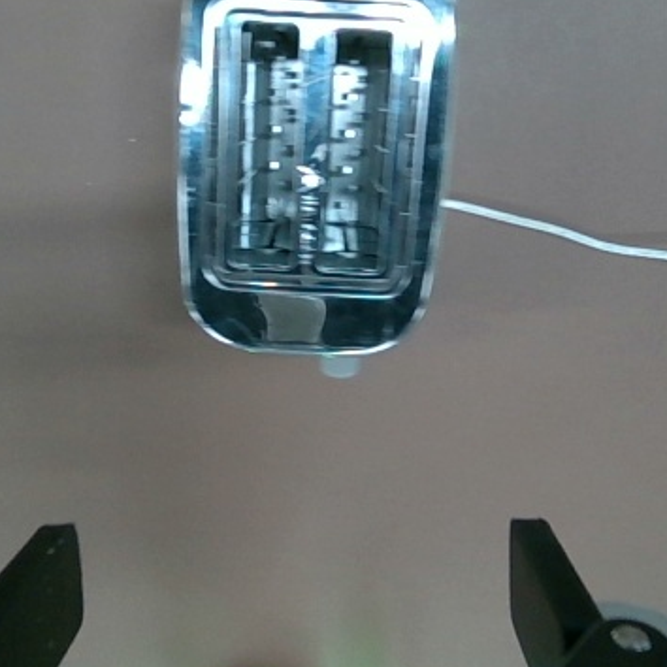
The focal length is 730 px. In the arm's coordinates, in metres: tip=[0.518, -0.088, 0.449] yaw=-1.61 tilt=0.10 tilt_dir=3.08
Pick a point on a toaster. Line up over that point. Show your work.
Toaster: pixel (315, 183)
Where the gripper would land: (321, 268)
Error right in the picture ≈ -0.002 m
Error up in the picture ≈ 0.050 m
Picture right, in the arm's axes = (cos(yaw), sin(yaw)) = (cos(-1.61), sin(-1.61)) = (-0.039, -0.999)
Picture up, in the arm's axes = (-sin(yaw), cos(yaw)) = (0.999, -0.039)
Move = error right × picture right + error up × picture up = -0.002 × (-0.039, -0.999) + 0.050 × (0.999, -0.039) = (0.050, 0.000) m
Target = tip + move = (0.518, -0.088) + (0.050, 0.000) = (0.568, -0.088) m
Length of the move = √(0.050² + 0.000²) = 0.050 m
Lined up before moving (within 0.02 m)? 0.050 ≥ 0.02, so no
